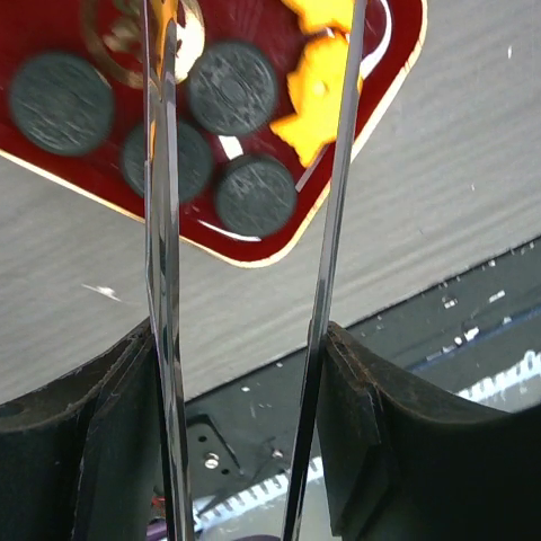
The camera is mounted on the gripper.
### Which side of the image centre is crowded by the black round pastry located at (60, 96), left or right?
left

### Coming at the black round pastry from the side opposite the gripper: is that from the left or right in the image?
left

